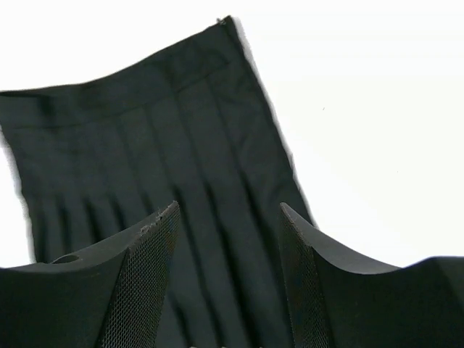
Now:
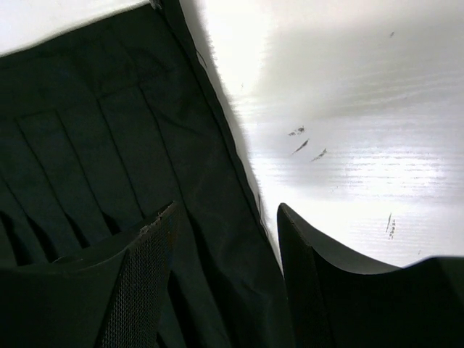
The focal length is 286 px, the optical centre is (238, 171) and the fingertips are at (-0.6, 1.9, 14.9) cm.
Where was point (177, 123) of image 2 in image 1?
[232, 101]
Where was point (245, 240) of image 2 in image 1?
[283, 188]
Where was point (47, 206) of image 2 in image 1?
[127, 183]
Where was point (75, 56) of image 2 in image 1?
[163, 65]
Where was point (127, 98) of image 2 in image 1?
[197, 89]
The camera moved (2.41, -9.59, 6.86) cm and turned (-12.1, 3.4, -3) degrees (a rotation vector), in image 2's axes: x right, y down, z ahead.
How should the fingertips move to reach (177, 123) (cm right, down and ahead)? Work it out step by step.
In image 1: (232, 101)
Lens distortion: small
Corrected for the turn = (232, 101) rotated by (12.1, -3.4, 3) degrees = (219, 31)
Parallax in y = 31 - 123 = -92 px
Pixels from centre = 31 - 171 = -140 px
Depth = (focal length × move down - pixels from centre × move ahead) / parallax = (286 × (-9.59) - (-140) × 6.86) / (-92) = (-2742.74 - (-960.4)) / (-92) = -1782.34 / (-92) = 19.4 cm
Right of the camera = (x - centre x) × depth / focal length = (177 - 238) × 19.4 / 286 = -4.1 cm
Down from the camera = (y - centre y) × depth / focal length = (123 - 171) × 19.4 / 286 = -3.3 cm
Offset = (right, down, depth) - fingertips = (-4.1, -3.3, 19.4) - (-0.6, 1.9, 14.9) = (-3.5, -5.2, 4.5) cm
Would closing now pinch that exact spot? no
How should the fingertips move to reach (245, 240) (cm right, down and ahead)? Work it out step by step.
In image 1: (283, 188)
Lens distortion: small
Corrected for the turn = (283, 188) rotated by (12.1, -3.4, 3) degrees = (267, 129)
Parallax in y = 129 - 240 = -111 px
Pixels from centre = 129 - 171 = -42 px
Depth = (focal length × move down - pixels from centre × move ahead) / parallax = (286 × (-9.59) - (-42) × 6.86) / (-111) = (-2742.74 - (-288.12)) / (-111) = -2454.62 / (-111) = 22.1 cm
Right of the camera = (x - centre x) × depth / focal length = (245 - 238) × 22.1 / 286 = 0.5 cm
Down from the camera = (y - centre y) × depth / focal length = (240 - 171) × 22.1 / 286 = 5.3 cm
Offset = (right, down, depth) - fingertips = (0.5, 5.3, 22.1) - (-0.6, 1.9, 14.9) = (1.1, 3.4, 7.2) cm
Would closing now pinch that exact spot? no
